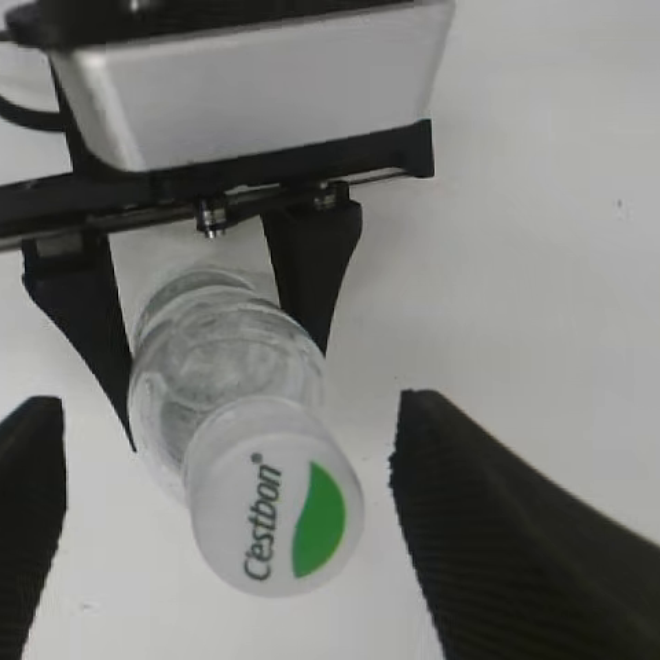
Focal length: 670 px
the cap at (282, 513) left/right from fingers - Right: 0.8cm.
